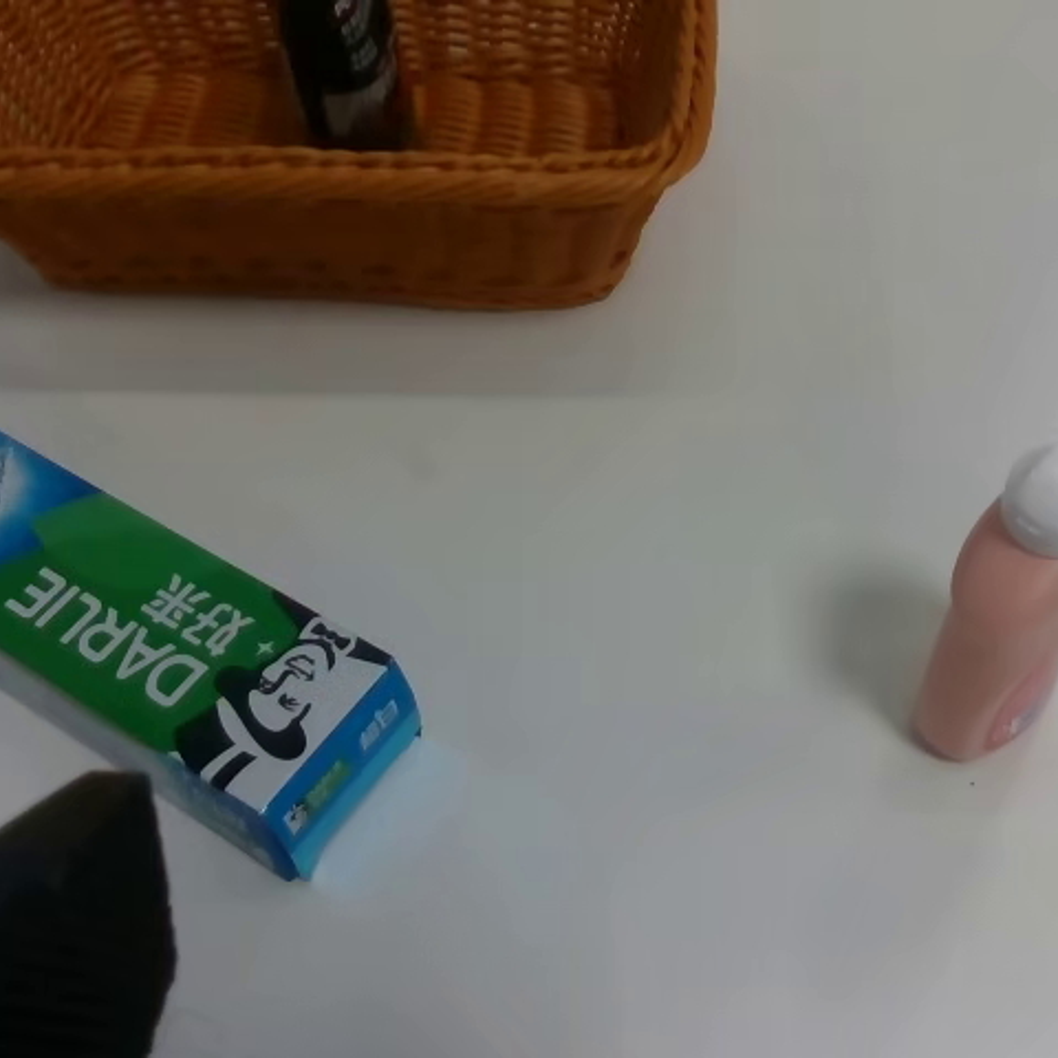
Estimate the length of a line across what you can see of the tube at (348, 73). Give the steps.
Real span ≈ 3.8 cm
Opposite edges: (297, 79), (398, 68)
Span in pixels = √((398 − 297)² + (79 − 68)²) = 102 px
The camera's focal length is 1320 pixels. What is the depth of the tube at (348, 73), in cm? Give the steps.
Depth = focal length × real span ÷ span in pixels = 1320 × 3.8 ÷ 102 = 49.2 cm
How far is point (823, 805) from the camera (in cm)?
39.1
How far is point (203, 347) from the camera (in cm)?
50.2
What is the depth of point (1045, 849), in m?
0.383
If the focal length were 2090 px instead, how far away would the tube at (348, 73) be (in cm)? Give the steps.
Depth = focal length × real span ÷ span in pixels = 2090 × 3.8 ÷ 102 = 77.9 cm
